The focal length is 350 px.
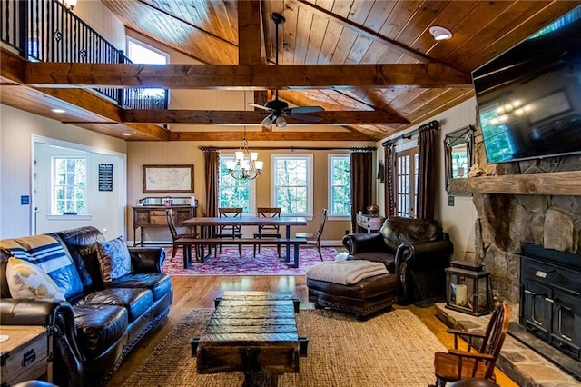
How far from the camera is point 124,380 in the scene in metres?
2.55

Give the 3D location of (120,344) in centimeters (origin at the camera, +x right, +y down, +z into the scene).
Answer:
(-127, 113, 263)

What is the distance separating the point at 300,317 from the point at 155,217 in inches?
201

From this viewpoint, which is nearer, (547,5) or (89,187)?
(547,5)

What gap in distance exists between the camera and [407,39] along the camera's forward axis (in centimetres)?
348

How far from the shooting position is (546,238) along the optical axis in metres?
2.85

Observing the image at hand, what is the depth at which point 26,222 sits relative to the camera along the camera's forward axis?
4.89m

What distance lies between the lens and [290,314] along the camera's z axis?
273 centimetres

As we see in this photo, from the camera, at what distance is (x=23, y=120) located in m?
4.81

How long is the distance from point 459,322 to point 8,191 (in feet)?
18.3

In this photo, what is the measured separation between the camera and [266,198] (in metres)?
8.40

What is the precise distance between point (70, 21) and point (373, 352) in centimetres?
558

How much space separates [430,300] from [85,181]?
24.6 feet

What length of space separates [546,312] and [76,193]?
28.6ft

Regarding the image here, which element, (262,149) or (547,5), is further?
(262,149)

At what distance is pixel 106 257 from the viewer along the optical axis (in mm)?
3467

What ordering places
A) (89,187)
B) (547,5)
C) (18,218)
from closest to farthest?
(547,5) → (18,218) → (89,187)

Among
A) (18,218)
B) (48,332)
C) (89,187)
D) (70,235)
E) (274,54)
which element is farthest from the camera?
(89,187)

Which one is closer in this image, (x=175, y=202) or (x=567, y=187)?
(x=567, y=187)

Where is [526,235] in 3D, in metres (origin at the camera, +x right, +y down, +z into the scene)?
(2.11, 0.38, 3.13)

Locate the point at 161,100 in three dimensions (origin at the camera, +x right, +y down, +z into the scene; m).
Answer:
(-2.93, -2.11, 7.96)

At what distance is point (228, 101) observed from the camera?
8266 mm

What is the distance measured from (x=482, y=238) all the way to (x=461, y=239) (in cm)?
81
